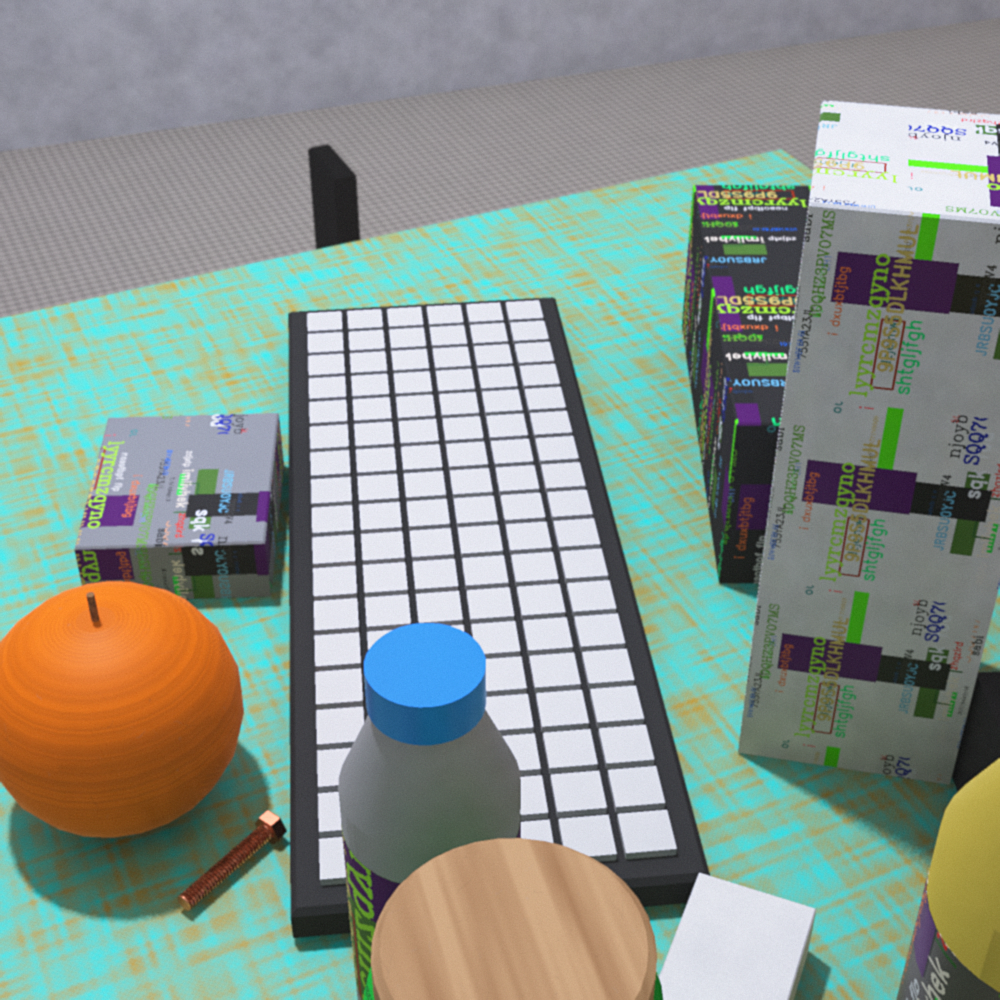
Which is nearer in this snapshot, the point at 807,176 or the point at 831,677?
the point at 831,677

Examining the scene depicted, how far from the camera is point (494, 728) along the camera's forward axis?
40.4 cm

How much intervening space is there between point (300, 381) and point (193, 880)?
10.62 inches

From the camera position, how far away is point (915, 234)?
1.376 ft

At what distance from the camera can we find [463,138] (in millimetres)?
2787

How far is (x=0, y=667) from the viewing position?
0.489 meters

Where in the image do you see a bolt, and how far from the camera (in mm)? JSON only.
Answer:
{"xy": [234, 858], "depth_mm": 503}

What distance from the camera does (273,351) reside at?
757 millimetres

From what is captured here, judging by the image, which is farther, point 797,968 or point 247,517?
point 247,517

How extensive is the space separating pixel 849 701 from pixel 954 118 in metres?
0.189

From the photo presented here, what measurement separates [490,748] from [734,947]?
11.6cm

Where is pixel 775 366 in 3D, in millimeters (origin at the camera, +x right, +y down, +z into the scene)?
(105, -51, 604)

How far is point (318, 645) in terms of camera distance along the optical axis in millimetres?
568

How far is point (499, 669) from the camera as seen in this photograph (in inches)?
21.97

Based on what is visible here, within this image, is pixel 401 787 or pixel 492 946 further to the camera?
pixel 401 787

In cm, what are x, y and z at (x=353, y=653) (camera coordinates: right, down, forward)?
(-5.2, 5.5, 56.5)

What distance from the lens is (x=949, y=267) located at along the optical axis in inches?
16.66

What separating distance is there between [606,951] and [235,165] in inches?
98.59
